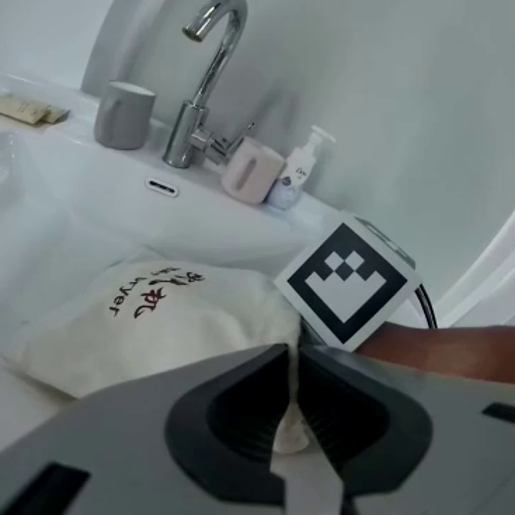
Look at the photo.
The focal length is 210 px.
1. Which has the larger distance to the camera, the chrome faucet near (212, 72) or the small pump bottle near (305, 163)?
The small pump bottle.
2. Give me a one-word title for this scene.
Washbasin
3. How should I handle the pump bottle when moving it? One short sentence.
Grip it around the body and keep it upright, without pressing the pump.
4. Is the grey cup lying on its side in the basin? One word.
No
5. How wide is the pink cup near (251, 171) from the gripper's point of view?
3.2 in.
